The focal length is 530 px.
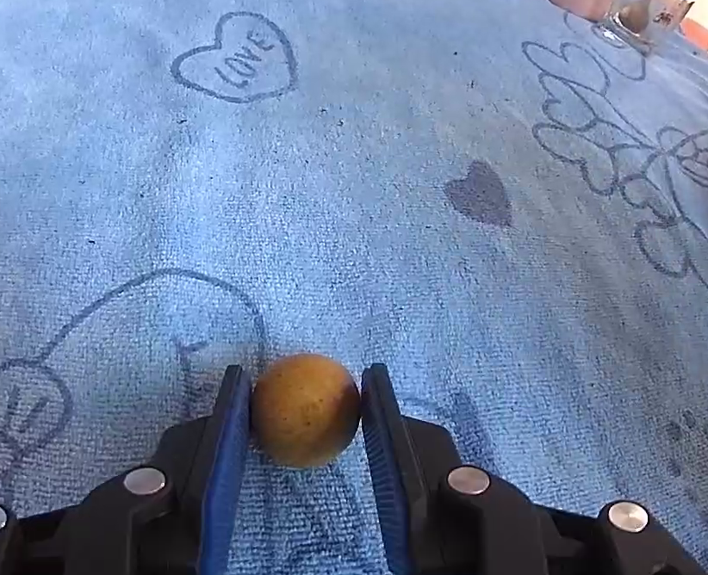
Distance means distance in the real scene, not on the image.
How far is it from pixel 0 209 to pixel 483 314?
162 mm

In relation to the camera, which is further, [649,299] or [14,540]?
[649,299]

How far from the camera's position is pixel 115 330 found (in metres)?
0.133

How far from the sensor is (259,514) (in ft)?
0.372

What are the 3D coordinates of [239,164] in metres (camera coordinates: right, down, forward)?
(-0.041, -0.044, 0.183)

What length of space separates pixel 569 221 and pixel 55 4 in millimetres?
279

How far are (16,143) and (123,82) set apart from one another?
5.5 centimetres

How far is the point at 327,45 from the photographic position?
0.249 metres

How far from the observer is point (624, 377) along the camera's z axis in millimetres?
167

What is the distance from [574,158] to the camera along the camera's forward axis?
24.1 centimetres

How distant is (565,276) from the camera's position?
18.9cm

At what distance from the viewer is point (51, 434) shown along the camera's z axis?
0.110 m

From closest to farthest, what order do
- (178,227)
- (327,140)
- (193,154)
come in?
(178,227), (193,154), (327,140)

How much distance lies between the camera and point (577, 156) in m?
0.242

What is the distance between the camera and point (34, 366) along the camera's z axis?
0.392 ft

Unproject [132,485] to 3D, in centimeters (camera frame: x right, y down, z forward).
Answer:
(-3.5, 3.3, 7.6)

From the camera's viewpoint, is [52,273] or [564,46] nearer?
[52,273]

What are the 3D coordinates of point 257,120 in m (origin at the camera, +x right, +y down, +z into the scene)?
(-0.038, -0.067, 0.201)

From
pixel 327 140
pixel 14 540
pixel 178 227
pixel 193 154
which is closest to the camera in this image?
pixel 14 540

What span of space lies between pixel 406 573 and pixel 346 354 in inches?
3.27

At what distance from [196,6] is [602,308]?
0.244 meters

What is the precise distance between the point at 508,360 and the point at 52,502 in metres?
0.133
